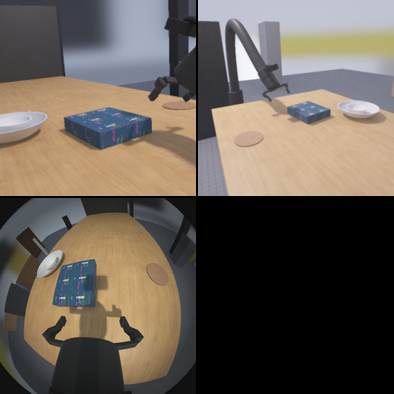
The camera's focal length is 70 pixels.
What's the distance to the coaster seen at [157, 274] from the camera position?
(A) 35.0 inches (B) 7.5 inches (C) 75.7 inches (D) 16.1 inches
B
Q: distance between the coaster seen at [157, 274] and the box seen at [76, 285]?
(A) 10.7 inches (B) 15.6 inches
A
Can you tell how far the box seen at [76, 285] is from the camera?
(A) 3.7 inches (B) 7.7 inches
B
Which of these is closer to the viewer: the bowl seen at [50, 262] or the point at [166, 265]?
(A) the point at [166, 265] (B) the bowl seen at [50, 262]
A
